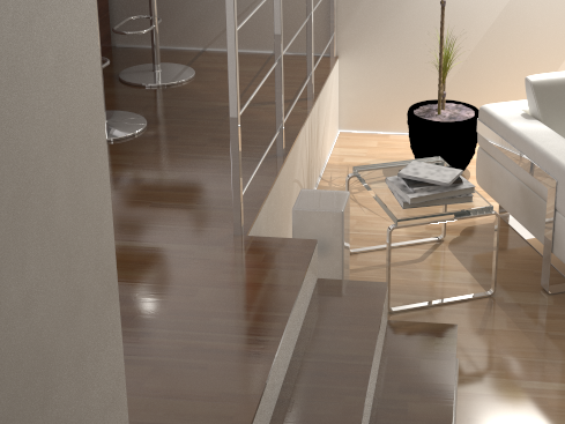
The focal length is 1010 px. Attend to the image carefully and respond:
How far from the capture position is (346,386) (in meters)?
3.01

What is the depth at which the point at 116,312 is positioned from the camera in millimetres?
2333

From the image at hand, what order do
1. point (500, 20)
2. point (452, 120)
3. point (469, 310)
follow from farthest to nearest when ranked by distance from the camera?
point (500, 20) → point (452, 120) → point (469, 310)

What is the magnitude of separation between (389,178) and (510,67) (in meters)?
1.81

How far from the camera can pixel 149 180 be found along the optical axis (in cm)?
406

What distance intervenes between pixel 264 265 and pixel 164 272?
32 centimetres

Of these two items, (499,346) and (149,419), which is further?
(499,346)

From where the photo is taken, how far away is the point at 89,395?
7.27 feet

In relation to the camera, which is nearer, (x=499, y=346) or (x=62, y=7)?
(x=62, y=7)

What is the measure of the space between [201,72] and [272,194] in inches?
62.5

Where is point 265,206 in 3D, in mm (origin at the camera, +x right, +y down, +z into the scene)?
(-63, -25, 3886)

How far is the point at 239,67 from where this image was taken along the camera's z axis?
215 inches

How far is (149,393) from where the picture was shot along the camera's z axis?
276 cm

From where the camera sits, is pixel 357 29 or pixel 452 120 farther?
pixel 357 29

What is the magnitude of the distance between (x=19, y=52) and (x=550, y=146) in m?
2.68

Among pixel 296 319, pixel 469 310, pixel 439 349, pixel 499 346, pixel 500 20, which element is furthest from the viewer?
pixel 500 20

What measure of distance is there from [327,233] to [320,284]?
9.6 inches

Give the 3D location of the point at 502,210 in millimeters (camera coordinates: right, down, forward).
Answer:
(1039, -2, 4740)

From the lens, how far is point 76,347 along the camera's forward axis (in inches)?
83.5

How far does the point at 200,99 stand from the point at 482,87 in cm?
163

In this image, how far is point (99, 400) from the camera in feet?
7.47

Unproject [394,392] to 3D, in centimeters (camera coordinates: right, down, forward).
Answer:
(36, 56, 324)

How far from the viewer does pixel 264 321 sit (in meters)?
3.07
